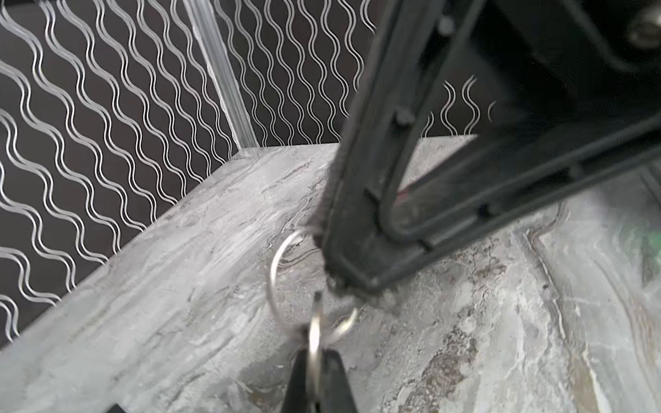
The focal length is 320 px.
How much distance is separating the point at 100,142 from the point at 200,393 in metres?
0.451

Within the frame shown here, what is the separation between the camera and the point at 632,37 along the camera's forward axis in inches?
2.30

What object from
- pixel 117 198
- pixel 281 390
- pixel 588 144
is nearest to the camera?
pixel 588 144

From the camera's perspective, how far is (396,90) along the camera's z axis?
0.193 ft

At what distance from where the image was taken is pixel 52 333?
407 millimetres

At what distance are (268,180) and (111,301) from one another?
302mm

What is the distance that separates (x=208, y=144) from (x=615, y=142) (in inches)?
30.60

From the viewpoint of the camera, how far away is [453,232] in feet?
0.229

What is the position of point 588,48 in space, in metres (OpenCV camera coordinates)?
(0.049, -0.028, 0.061)

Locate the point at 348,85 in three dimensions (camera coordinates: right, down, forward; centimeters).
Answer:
(3.6, -23.7, 65.9)

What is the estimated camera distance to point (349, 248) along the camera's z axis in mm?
68

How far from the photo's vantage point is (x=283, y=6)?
62.3cm

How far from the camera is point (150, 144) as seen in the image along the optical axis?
2.036 ft

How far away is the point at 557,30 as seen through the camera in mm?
62

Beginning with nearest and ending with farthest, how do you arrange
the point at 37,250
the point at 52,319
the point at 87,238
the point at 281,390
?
the point at 281,390
the point at 52,319
the point at 37,250
the point at 87,238

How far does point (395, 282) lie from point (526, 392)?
241 mm

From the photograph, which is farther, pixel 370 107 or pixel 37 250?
pixel 37 250

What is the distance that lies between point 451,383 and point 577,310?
125 millimetres

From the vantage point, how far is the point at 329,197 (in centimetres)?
7.6

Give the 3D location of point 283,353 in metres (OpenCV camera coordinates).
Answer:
(-0.045, 0.129, 0.313)

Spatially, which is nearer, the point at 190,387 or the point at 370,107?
the point at 370,107

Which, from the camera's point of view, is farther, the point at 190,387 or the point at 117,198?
the point at 117,198

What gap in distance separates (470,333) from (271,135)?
0.656 metres
